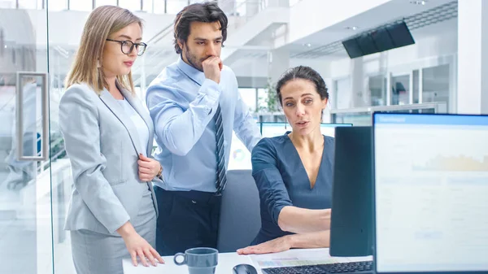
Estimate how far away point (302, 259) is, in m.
1.467
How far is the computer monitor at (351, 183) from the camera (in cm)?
113.9
